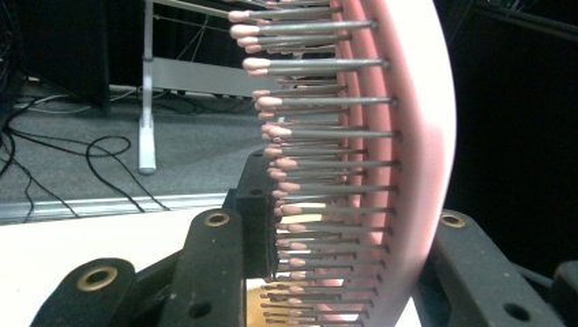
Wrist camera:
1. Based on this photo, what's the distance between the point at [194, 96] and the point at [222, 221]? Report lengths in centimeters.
206.7 cm
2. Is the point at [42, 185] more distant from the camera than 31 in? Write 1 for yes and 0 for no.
1
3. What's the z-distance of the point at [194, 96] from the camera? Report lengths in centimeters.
198.9 cm
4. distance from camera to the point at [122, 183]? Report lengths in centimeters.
121.8 cm
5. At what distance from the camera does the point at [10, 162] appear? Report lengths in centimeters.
114.3 cm
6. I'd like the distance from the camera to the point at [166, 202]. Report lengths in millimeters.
1202 mm
